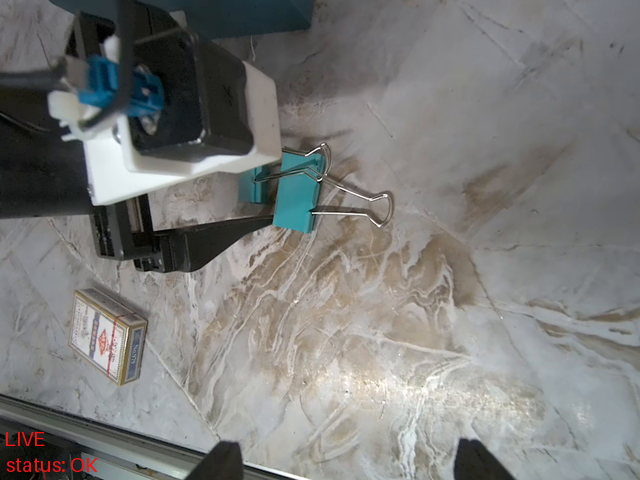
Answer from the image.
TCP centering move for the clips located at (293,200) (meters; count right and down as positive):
(-0.041, -0.026)
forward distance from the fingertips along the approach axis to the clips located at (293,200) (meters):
0.159
